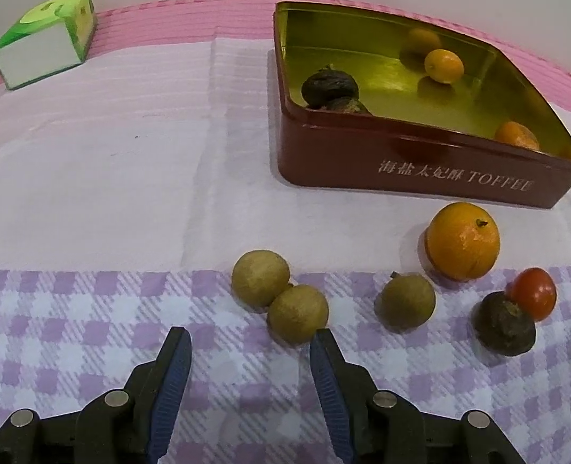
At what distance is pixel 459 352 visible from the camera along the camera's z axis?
0.462 feet

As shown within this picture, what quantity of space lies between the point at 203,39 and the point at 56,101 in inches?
6.04

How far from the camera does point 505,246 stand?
0.178 meters

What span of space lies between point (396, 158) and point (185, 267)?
0.402ft

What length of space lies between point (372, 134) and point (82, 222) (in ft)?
0.536

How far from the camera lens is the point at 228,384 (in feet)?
0.413

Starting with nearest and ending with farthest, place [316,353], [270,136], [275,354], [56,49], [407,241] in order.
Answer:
[316,353] < [275,354] < [407,241] < [270,136] < [56,49]

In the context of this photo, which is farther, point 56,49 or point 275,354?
point 56,49

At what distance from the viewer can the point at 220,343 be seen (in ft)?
0.443

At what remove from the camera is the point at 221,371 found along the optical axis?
12.8cm

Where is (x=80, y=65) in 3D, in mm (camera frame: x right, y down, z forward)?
(-203, -176, 257)

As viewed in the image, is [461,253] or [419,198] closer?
[461,253]

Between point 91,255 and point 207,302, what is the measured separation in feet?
0.228

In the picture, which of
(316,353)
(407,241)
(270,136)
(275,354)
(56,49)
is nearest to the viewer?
(316,353)

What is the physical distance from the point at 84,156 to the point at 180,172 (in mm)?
76

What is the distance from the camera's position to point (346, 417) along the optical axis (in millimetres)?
72

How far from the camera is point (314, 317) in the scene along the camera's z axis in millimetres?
126

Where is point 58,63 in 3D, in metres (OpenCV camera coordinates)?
(-0.225, -0.180, 0.245)

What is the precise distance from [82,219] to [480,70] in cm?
38.8

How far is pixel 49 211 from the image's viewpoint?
16.3cm

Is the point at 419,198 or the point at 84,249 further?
the point at 419,198

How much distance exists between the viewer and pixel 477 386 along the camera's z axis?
0.132m

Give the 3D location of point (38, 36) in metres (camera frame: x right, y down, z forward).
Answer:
(-0.232, -0.199, 0.210)
